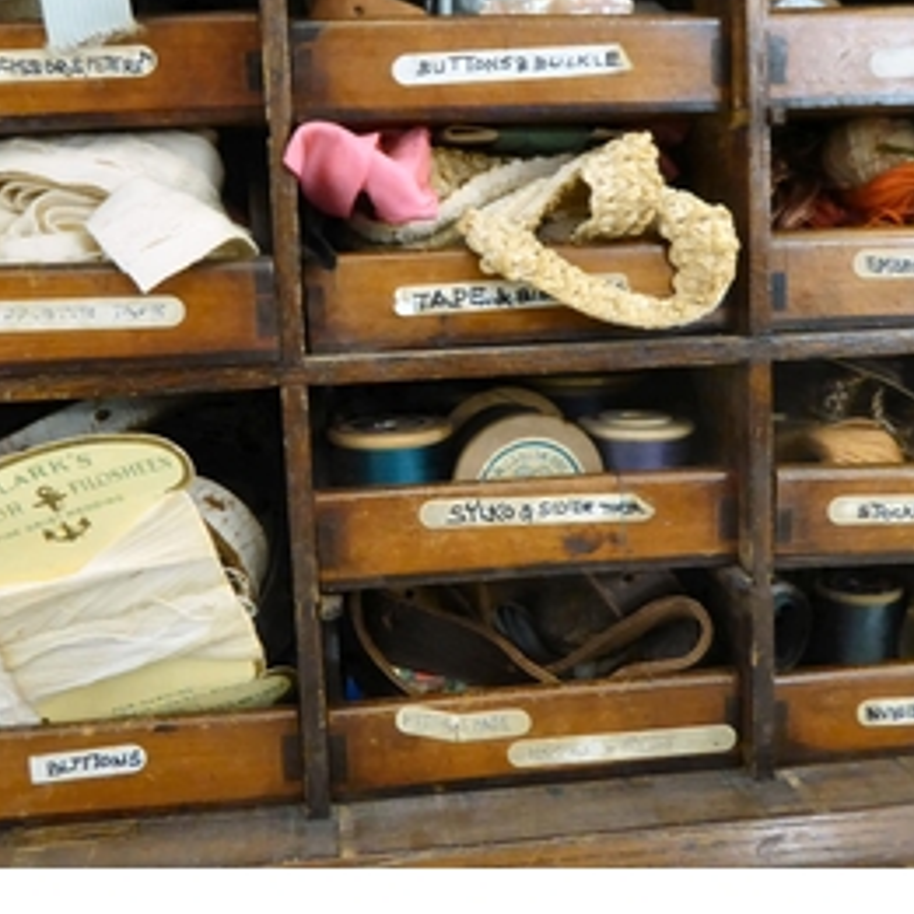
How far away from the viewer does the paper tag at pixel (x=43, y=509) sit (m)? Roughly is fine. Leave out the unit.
0.26
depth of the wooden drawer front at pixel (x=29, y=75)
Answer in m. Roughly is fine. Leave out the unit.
0.25
